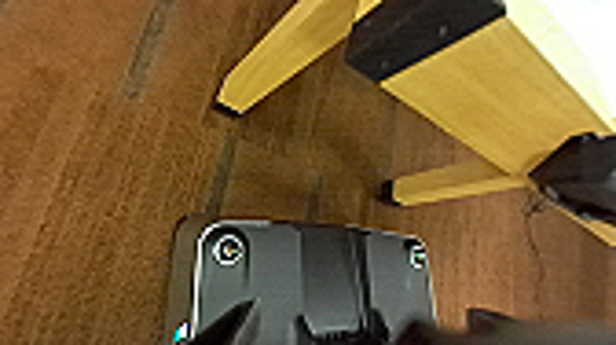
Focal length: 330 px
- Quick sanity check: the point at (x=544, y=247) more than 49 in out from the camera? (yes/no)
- yes
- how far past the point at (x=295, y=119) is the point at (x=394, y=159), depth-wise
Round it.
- Approximately 8 in.
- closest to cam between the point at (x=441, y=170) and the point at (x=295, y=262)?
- The point at (x=295, y=262) is closer.
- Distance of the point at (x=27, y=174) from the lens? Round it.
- It's about 29 in away.
